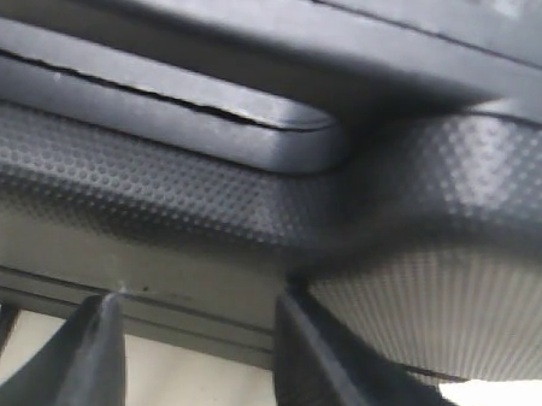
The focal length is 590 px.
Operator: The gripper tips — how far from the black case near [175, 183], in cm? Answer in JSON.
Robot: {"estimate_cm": 3.9}
